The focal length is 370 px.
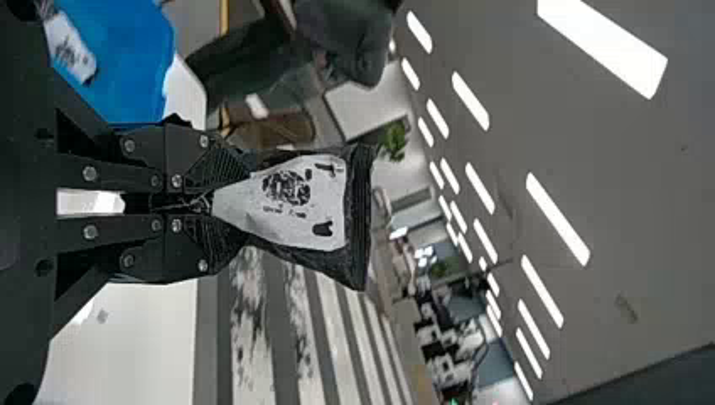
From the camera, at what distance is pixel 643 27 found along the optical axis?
2122 millimetres

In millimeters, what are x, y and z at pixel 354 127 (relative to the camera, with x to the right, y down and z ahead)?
(-154, -1492, 7415)

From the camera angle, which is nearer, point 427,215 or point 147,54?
point 147,54

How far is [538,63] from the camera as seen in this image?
330.6cm

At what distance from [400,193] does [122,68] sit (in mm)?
7169

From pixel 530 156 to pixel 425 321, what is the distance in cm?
425.9

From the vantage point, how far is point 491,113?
466.4 centimetres

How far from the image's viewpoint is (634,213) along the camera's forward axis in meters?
2.803

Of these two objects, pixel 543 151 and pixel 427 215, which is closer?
pixel 543 151

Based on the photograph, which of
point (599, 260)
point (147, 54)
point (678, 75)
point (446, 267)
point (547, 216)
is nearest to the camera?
point (147, 54)

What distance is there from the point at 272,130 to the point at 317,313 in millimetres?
1752

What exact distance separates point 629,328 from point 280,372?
10.665 ft

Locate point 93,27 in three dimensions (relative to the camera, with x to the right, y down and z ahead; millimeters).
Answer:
(-411, -265, 555)

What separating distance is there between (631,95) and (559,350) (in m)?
4.020

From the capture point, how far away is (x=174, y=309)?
0.481 meters

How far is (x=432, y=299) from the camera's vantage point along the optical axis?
726.1 centimetres

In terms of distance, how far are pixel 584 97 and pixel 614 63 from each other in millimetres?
588

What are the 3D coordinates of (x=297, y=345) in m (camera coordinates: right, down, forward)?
(-0.446, 0.990, 2.509)

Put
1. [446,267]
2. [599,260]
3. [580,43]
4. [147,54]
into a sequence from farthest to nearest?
[446,267] > [599,260] > [580,43] > [147,54]

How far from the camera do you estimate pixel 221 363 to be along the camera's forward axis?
1703 mm

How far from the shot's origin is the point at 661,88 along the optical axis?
7.089 ft

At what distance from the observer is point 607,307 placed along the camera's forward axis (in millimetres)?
3661

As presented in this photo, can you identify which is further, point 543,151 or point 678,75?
point 543,151
